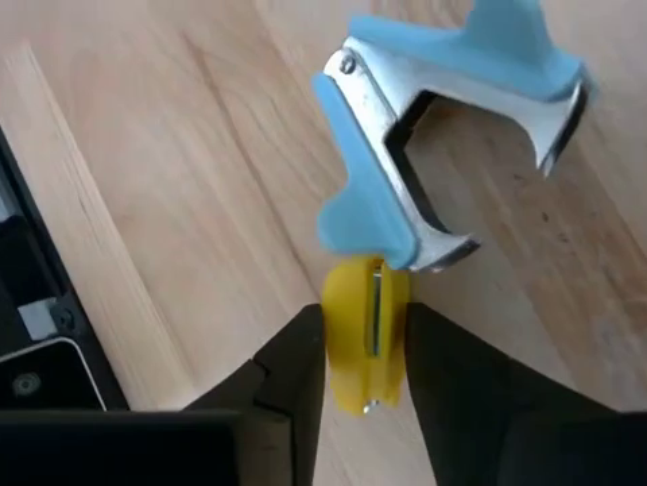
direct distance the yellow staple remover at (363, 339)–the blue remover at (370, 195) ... 28 mm
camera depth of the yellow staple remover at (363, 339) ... 86 mm
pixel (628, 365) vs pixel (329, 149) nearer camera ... pixel (628, 365)
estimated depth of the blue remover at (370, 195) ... 82 mm
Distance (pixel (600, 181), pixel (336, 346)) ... 56 mm
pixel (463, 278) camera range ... 86 mm
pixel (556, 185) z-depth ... 77 mm
